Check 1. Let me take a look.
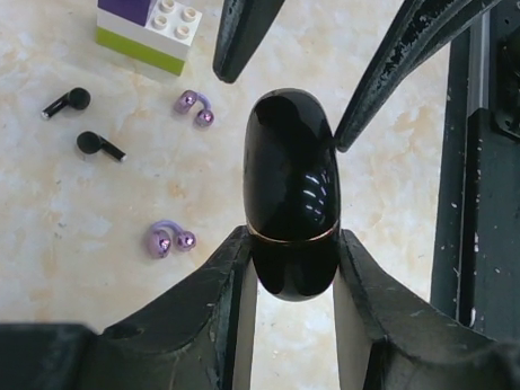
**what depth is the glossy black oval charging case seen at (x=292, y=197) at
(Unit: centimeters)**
10.8

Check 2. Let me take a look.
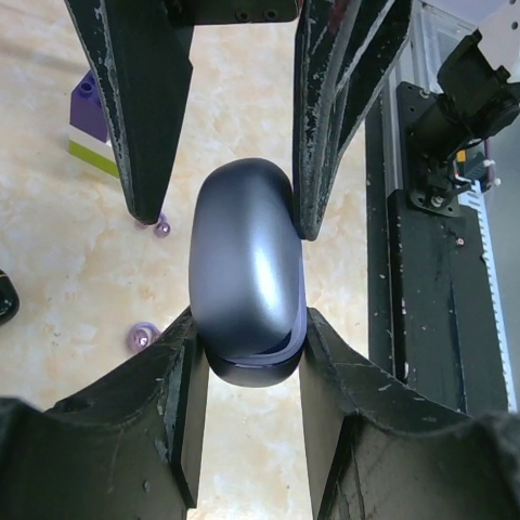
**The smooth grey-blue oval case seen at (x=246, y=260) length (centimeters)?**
6.0

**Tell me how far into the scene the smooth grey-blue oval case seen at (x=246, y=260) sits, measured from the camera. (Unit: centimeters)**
11.2

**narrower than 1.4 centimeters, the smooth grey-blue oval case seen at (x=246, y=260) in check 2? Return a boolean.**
False

